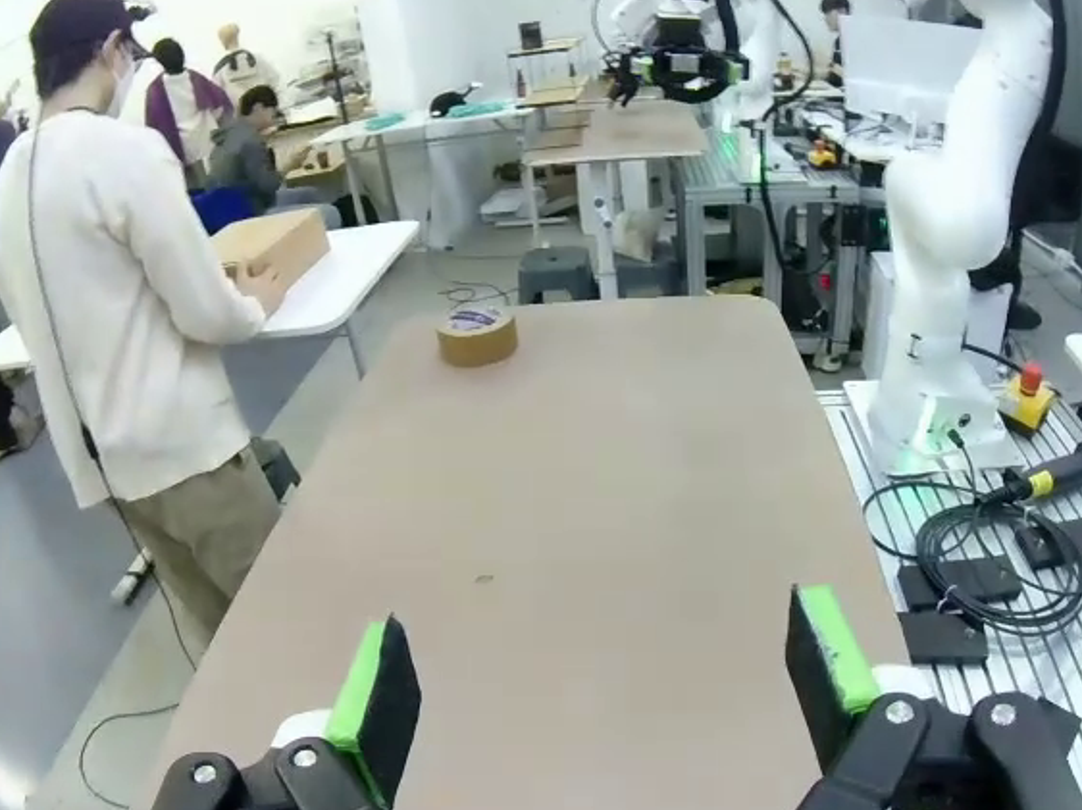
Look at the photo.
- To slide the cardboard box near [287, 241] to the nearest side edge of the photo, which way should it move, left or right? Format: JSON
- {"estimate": "left"}
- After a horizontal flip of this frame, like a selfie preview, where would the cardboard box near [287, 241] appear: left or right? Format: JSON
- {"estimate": "right"}
